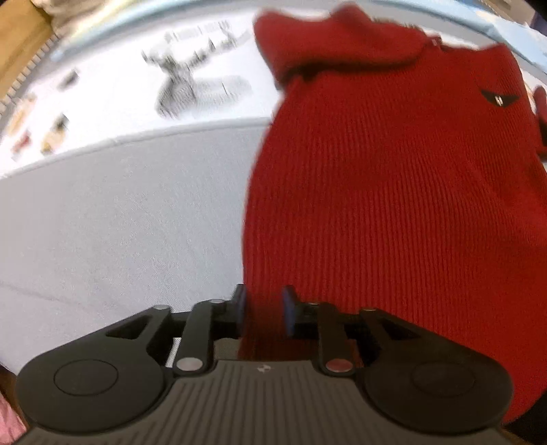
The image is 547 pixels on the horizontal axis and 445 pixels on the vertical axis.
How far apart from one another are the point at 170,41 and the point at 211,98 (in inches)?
8.25

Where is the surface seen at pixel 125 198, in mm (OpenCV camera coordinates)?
(-147, -31, 235)

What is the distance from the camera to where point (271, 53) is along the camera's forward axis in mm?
268

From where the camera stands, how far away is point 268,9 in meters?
0.355

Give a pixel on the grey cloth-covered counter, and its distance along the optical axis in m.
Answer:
(119, 223), 0.227 m

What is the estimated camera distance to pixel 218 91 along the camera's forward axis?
0.276m

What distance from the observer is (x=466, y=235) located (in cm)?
17.2

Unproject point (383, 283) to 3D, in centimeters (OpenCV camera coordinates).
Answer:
(8.3, 4.0, 16.7)

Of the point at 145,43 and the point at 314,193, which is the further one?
the point at 145,43

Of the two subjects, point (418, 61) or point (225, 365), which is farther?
point (418, 61)

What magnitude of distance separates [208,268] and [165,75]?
0.937ft

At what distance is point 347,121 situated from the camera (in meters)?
0.216

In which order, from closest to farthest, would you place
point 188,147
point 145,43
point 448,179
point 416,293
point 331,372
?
point 331,372 < point 416,293 < point 448,179 < point 188,147 < point 145,43

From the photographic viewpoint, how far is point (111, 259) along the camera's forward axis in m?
0.215

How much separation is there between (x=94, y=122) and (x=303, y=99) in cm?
28.9

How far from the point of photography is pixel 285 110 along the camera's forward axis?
0.734ft

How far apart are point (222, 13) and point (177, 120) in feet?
1.011

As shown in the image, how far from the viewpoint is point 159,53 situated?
0.323m
